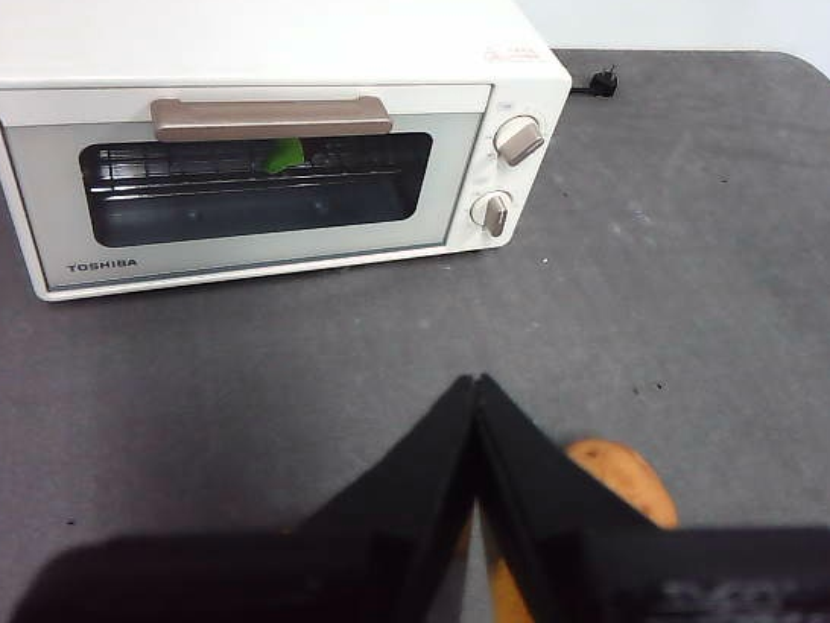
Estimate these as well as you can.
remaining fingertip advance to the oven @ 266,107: 30.9 centimeters
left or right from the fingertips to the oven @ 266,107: left
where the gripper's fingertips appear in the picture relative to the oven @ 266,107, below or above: below
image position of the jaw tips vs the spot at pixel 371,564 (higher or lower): higher
